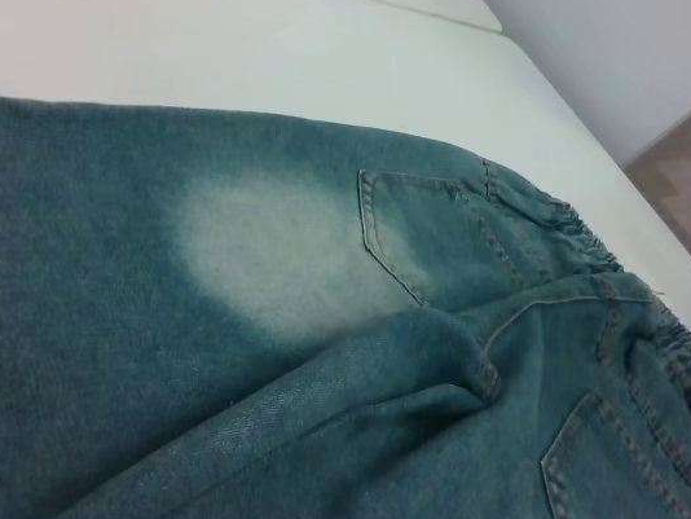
Prompt: What is the range offset of the surface at column 623, row 281 behind the surface at column 5, row 180 (cm)?
Response: 24.7cm more distance.

Prompt: What's the camera's distance to the surface at column 12, row 73 (cm)?
Response: It's roughly 32.1cm from the lens.

Prompt: Depth of the surface at column 636, row 49 minus depth of the surface at column 214, row 387 (cm)?
Response: 59.5cm farther.

